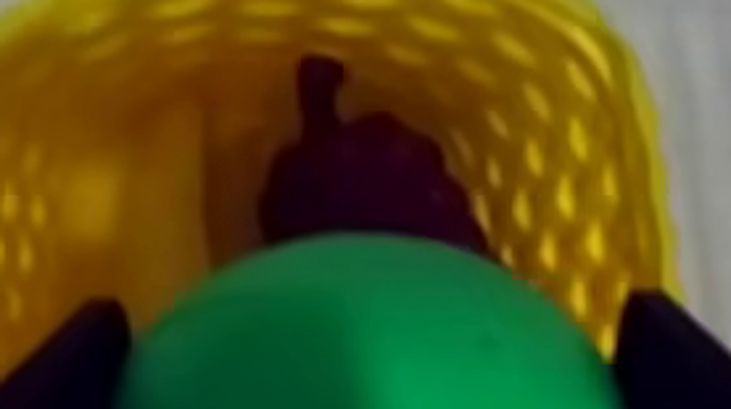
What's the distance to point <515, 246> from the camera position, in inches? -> 12in, roughly.
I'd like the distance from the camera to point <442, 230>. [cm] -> Point <442, 230> sits about 30cm away.
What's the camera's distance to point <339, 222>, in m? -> 0.30m.
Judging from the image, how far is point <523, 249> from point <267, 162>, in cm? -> Straight line: 9cm.
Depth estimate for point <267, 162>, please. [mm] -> Maybe 330mm.
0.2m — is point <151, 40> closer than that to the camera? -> Nope
